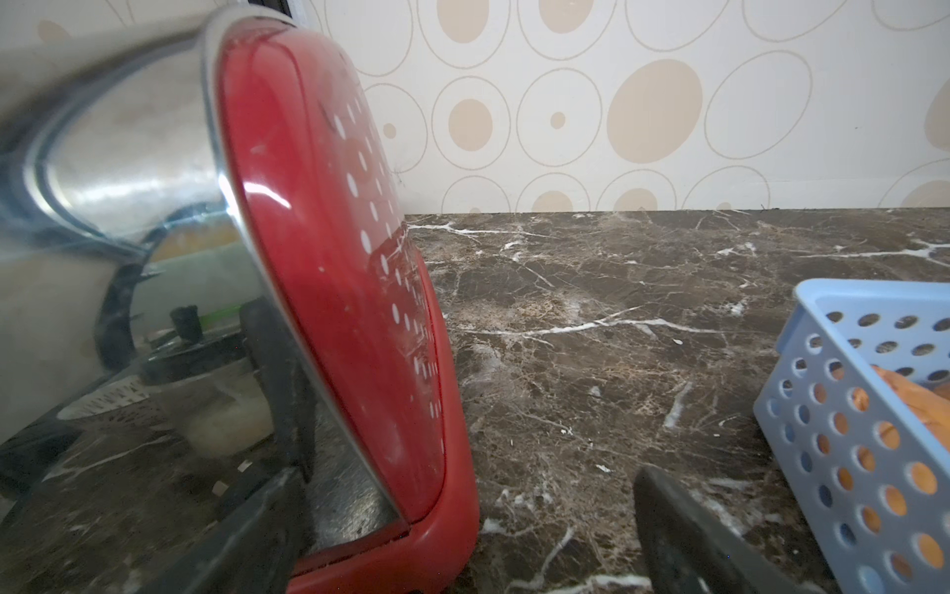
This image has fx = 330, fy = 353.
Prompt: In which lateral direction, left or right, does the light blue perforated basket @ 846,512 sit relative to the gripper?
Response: Right

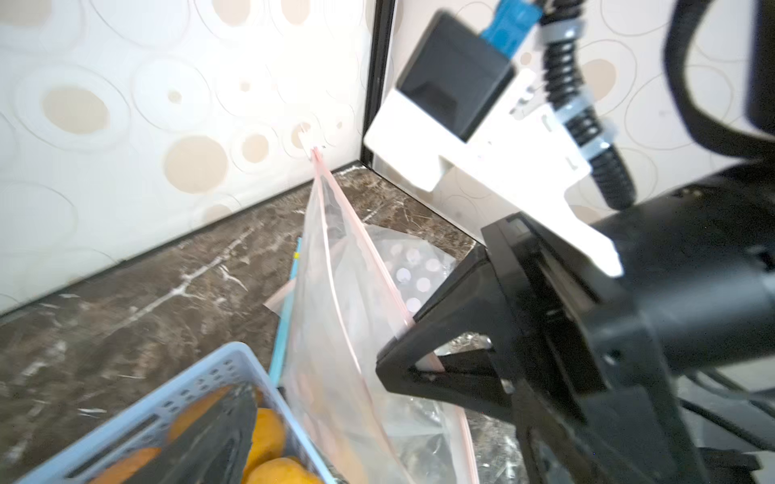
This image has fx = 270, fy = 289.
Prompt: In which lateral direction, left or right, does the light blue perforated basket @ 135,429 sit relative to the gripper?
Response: Left

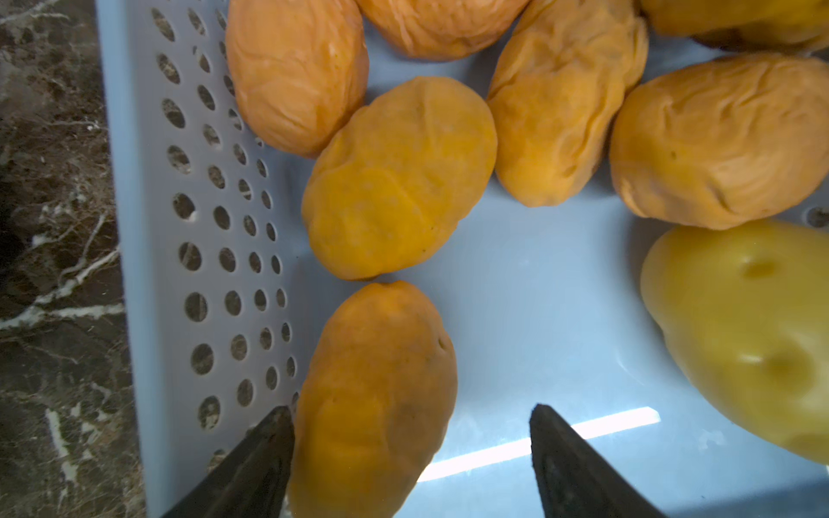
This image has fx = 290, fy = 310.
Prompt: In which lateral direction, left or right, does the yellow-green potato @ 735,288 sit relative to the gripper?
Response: Right

